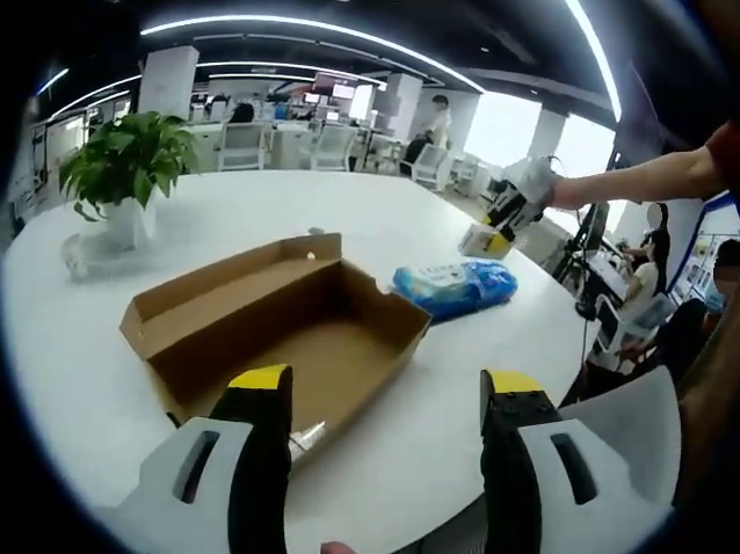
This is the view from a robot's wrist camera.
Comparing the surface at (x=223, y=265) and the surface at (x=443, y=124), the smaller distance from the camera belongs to the surface at (x=223, y=265).
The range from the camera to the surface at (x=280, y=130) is 245.6 cm.
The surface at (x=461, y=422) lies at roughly 26.4 cm from the camera.
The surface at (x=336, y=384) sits 28.1 cm from the camera.
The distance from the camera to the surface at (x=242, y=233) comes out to 50.2 cm.
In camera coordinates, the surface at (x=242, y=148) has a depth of 201.1 cm.
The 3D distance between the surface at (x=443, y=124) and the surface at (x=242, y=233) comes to 350.6 cm.
